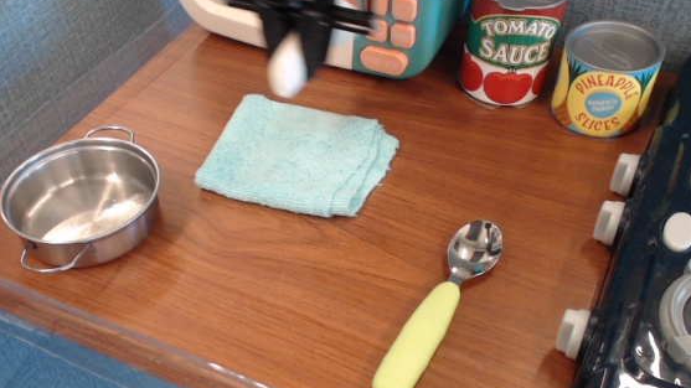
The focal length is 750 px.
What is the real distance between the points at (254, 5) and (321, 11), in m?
0.050
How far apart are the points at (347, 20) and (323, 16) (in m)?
0.016
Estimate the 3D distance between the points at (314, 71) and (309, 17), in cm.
3.8
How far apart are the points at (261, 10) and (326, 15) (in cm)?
4.2
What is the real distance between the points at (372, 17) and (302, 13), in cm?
4.5
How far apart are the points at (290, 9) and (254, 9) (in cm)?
2.6
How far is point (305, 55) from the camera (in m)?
0.473
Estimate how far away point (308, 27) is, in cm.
45.7
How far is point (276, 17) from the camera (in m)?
0.462
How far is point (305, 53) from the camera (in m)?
0.473
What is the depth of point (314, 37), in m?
0.461
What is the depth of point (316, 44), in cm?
46.3
